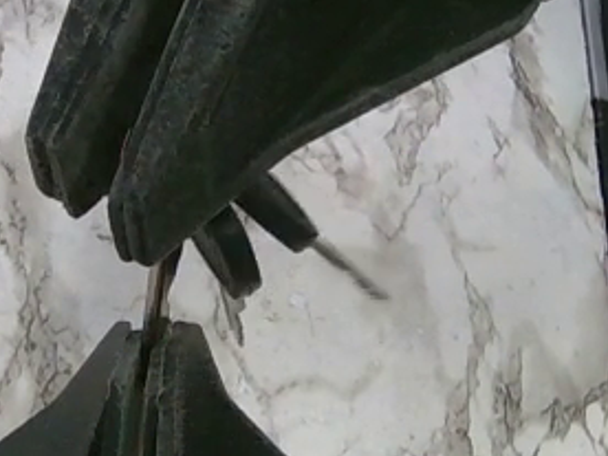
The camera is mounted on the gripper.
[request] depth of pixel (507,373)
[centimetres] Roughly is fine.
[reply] 40 cm.
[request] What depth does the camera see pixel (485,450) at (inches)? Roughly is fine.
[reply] 15 in.
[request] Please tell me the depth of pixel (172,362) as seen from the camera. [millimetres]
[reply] 120 mm.
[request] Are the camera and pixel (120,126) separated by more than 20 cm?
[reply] No.
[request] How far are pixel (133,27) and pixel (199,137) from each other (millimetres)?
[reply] 16 mm.
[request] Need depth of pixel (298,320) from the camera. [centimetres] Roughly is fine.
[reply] 37 cm.
